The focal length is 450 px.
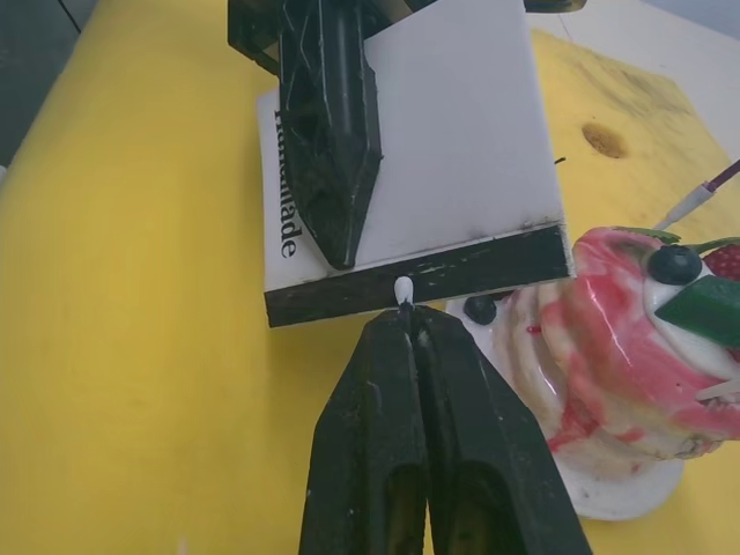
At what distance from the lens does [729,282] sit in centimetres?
13.5

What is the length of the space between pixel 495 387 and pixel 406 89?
0.081 m

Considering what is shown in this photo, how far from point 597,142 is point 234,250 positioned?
0.304m

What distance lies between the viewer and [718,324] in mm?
131

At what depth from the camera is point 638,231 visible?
159 mm

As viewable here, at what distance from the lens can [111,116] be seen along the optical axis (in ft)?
0.671

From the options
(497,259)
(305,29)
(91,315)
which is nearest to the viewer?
(497,259)

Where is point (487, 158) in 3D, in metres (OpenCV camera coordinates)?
(0.026, -0.026, 0.101)

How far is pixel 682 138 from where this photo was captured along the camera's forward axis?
0.418 m

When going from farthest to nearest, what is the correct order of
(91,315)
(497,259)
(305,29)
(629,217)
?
(629,217)
(91,315)
(305,29)
(497,259)

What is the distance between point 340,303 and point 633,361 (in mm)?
92

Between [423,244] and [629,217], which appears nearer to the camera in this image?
[423,244]

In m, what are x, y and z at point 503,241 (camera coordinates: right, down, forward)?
(0.028, -0.007, 0.095)

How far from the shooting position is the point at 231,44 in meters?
0.144

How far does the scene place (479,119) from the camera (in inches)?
4.10

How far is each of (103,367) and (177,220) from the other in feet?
0.214

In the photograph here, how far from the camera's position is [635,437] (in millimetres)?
145

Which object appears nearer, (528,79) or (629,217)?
(528,79)

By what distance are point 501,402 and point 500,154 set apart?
5.6 centimetres

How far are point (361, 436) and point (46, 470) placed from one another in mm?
115

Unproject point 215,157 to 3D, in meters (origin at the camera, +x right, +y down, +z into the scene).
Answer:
(-0.071, -0.054, 0.208)

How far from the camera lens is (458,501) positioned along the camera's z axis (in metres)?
0.061

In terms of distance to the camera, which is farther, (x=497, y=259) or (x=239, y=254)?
(x=239, y=254)
